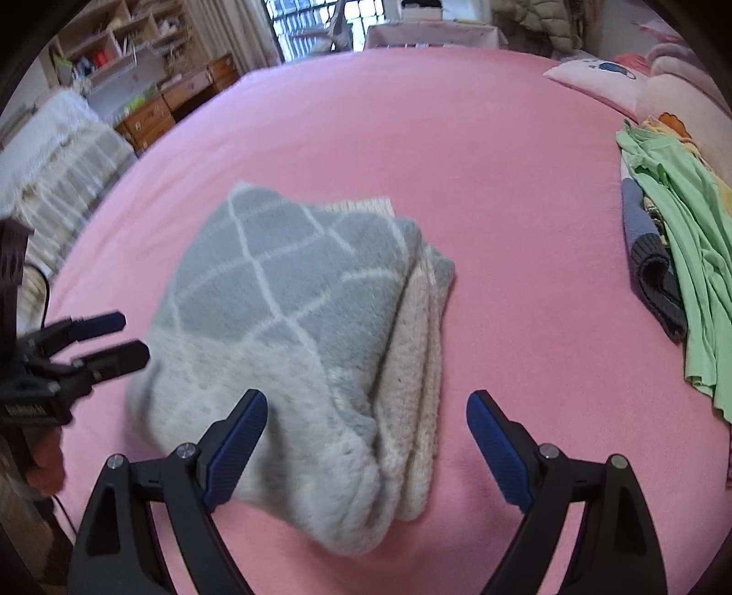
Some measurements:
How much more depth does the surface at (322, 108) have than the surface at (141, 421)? 12.0 in
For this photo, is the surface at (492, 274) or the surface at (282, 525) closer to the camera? the surface at (282, 525)
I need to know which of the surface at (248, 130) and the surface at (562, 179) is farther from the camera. the surface at (248, 130)
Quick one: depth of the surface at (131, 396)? 6.0 in
